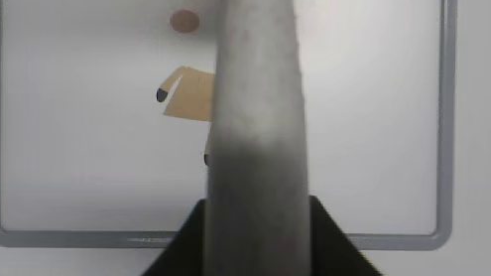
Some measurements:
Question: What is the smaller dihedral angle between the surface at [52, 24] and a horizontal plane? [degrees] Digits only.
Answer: 1

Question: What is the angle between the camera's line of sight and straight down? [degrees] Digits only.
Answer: 2

